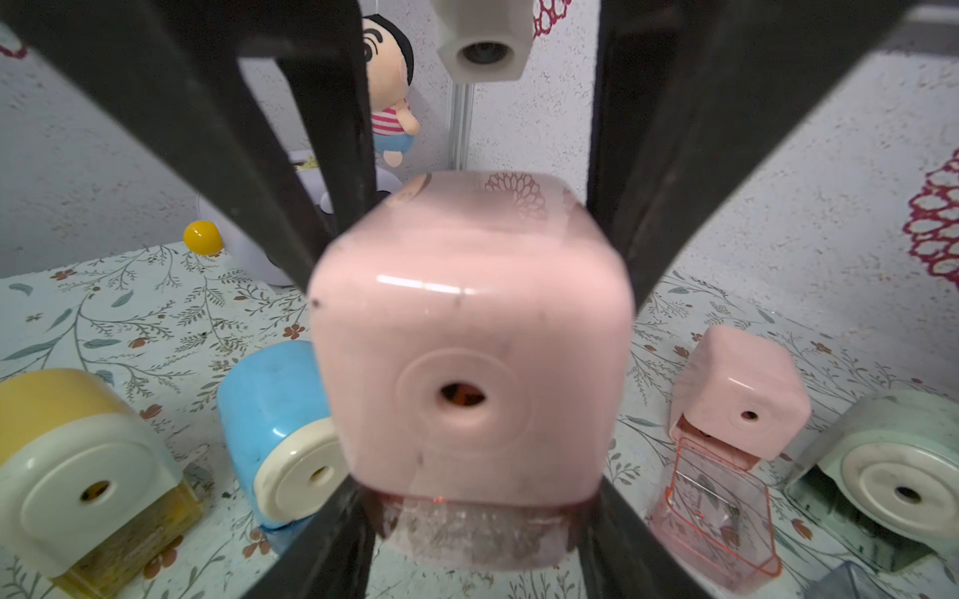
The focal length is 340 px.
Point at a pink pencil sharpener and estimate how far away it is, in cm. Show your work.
Position in the image: (740, 408)
Edges: (718, 455), (767, 339)
Size in pixels = √((767 - 718)² + (455 - 339)²) = 126 px
Physical size ≈ 8.5 cm
Distance = focal length × physical size / size in pixels = 340 × 8.5 / 126 = 22.9 cm
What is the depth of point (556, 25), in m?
0.541
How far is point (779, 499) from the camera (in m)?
0.232
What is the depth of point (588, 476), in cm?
6.1
